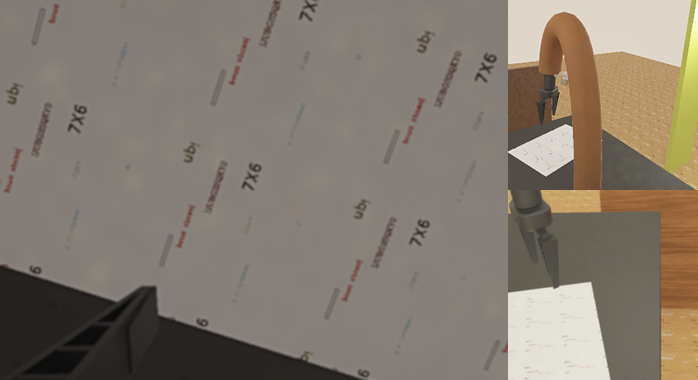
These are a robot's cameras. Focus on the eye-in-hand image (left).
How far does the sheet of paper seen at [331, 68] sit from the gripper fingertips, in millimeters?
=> 114
